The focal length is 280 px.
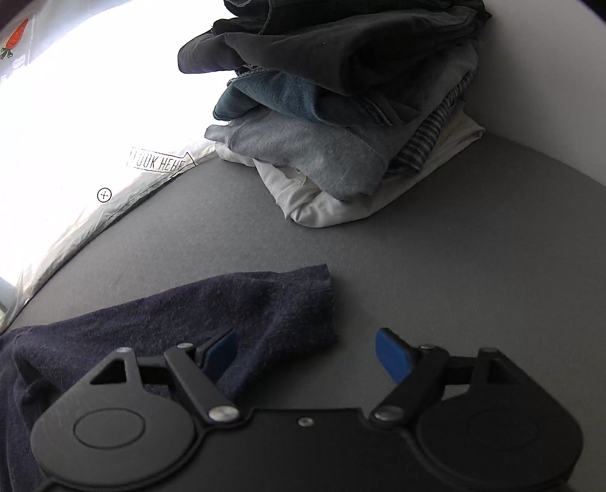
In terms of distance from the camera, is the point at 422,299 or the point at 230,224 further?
the point at 230,224

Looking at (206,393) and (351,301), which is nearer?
(206,393)

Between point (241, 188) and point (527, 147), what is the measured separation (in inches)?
18.17

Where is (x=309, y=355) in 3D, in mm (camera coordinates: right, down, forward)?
(0, 60, 179)

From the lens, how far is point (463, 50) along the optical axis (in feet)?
0.807

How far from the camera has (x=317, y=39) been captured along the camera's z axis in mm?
153

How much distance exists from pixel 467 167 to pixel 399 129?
0.167m

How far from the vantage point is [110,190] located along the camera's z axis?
421 mm

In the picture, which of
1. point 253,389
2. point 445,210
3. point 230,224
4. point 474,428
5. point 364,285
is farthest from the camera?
point 230,224

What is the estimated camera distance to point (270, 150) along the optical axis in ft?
0.874

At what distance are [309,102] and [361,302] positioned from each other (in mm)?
161

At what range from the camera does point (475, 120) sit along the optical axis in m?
0.358

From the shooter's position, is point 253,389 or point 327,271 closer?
point 253,389

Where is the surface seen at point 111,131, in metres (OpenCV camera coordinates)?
(-0.347, -0.231, 0.364)

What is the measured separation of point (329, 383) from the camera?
172mm

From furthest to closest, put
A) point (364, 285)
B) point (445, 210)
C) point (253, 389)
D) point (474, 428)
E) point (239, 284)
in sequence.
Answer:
1. point (445, 210)
2. point (364, 285)
3. point (239, 284)
4. point (253, 389)
5. point (474, 428)

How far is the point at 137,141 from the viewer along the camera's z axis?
412mm

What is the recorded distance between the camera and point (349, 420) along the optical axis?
0.055 m

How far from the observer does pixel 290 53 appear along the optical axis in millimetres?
162

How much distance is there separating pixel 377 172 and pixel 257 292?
0.141m

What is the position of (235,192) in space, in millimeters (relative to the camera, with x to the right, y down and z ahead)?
(-102, -97, 372)

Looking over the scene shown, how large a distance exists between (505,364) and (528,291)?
0.162 m

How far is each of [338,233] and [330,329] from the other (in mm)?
115
